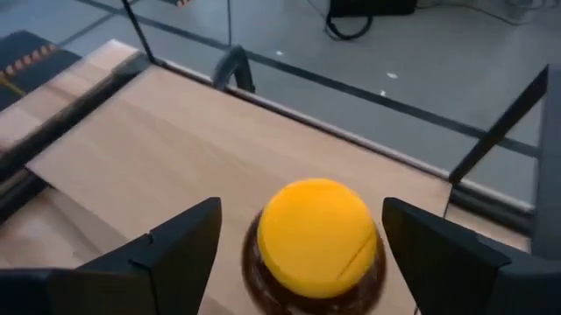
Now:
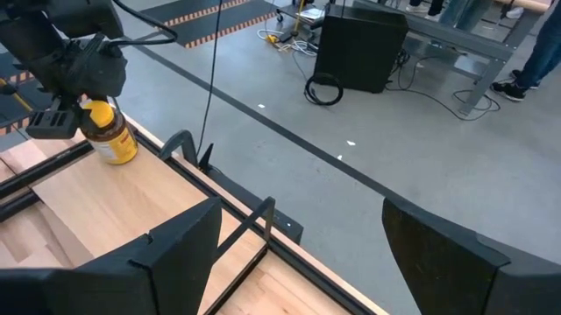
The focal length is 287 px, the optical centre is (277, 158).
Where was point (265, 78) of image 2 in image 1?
[276, 22]
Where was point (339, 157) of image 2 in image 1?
[382, 93]
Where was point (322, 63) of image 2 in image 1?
out of view
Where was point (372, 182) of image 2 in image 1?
[428, 114]
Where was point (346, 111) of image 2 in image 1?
[378, 41]
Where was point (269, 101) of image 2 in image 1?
[287, 46]
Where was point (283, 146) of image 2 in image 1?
[316, 92]
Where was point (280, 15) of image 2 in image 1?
out of view
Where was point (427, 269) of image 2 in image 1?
on the gripper
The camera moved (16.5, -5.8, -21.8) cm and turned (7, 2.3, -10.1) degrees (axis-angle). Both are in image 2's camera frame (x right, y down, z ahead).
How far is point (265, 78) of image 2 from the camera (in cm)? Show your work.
Same point in image 1: (276, 22)
Lens distortion: small
Corrected for the turn = (276, 22) rotated by (-7, -2.3, 10.1) degrees = (285, 64)
Parallax in x = 285 - 265 = 20 px
Pixels from centre = 285 - 277 = 8 px
Depth = (focal length * move right - pixels from centre * move ahead) / parallax = (287 * 16.5 - 8 * (-21.8)) / 20 = (4735.5 - (-174.4)) / 20 = 4909.9 / 20 = 245.5 cm
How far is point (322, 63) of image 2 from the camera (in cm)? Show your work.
Same point in image 1: out of view, so can't triangulate
Depth ~ 224.4 cm
